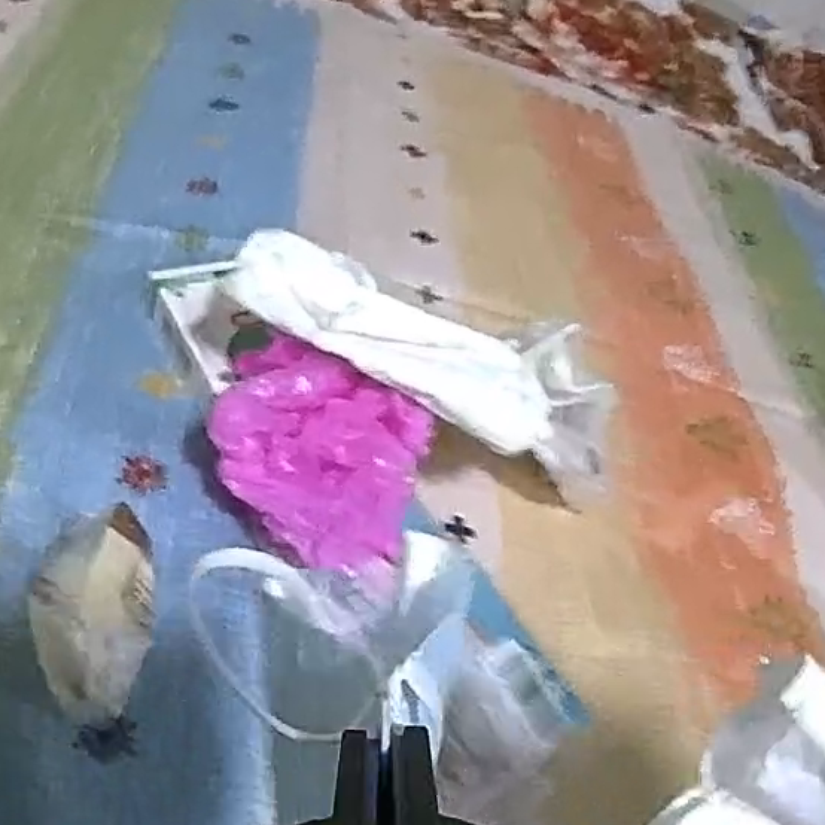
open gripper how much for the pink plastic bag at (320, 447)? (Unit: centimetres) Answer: 8.3 centimetres
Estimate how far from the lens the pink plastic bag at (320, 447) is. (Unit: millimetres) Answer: 350 millimetres
